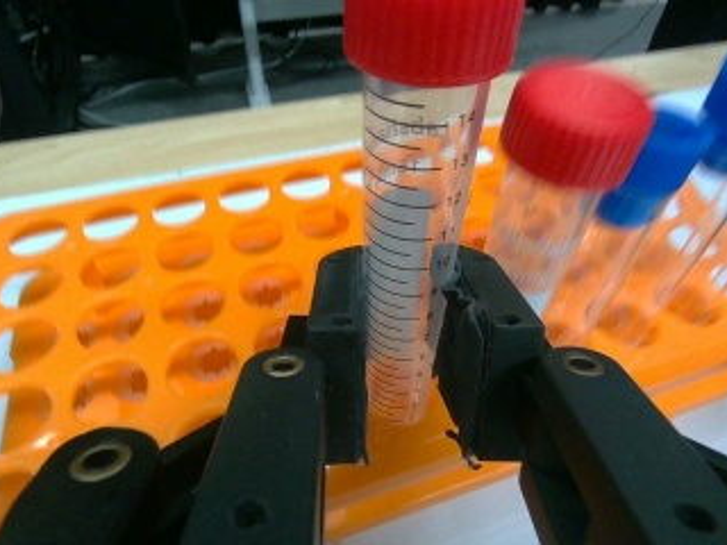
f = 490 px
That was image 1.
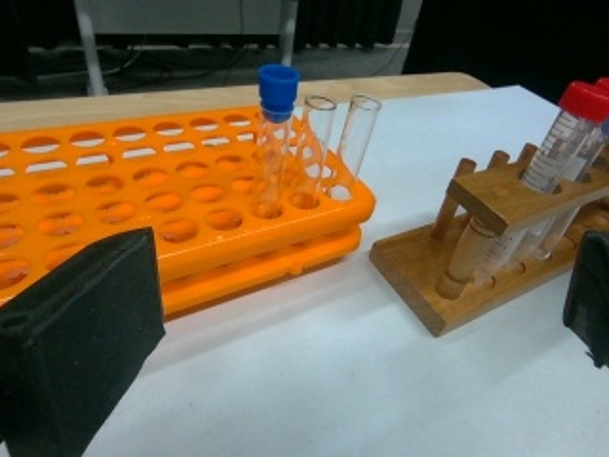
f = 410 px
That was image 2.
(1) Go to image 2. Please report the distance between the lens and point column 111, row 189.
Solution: About 213 mm.
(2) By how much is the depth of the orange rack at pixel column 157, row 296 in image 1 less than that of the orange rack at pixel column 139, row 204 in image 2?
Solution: 61 mm.
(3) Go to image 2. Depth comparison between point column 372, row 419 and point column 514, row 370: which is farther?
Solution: Point column 514, row 370.
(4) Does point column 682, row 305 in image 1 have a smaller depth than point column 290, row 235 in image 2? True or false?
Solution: True.
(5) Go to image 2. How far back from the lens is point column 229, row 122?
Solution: About 282 mm.
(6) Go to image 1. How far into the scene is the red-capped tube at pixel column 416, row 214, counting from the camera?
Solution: About 67 mm.
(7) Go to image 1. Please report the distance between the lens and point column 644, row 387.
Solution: About 131 mm.
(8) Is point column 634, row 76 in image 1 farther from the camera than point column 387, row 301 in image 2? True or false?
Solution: True.
